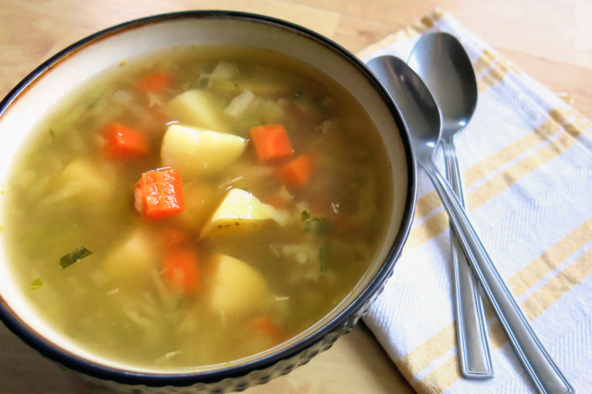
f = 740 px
The diced carrot @ (159, 193) is at a depth of 27.7 cm.
In this image, the depth of the spot at pixel (469, 53) is roughly 36.4 cm.
In this image, the depth of the spoon handle @ (467, 293) is roughly 28.0 cm.
The range from the camera to the metal spoon @ (457, 113) is 33.5 cm.
Measured from the camera, the spoon bowl @ (411, 103) is 33.4 cm away.
From the viewpoint of this photo, the potato chunk @ (242, 212) is 27.5 cm away.
Along the optical axis, the spot at pixel (512, 47) is offset behind the spot at pixel (244, 105) by 7.0 cm.
In this image, the depth of the spot at pixel (376, 188) is roughly 27.6 cm.
